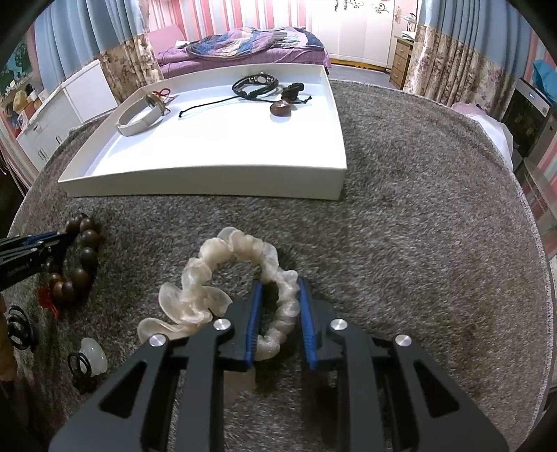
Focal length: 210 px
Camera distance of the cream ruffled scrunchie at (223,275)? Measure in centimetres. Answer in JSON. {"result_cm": 13.4}
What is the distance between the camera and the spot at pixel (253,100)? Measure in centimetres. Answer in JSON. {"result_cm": 24.8}
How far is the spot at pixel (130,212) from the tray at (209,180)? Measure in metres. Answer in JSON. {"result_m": 0.091}
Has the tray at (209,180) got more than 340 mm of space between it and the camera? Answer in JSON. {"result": false}
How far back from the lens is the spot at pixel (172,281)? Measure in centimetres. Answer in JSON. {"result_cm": 13.2}
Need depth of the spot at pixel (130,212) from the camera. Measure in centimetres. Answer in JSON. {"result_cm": 16.6}
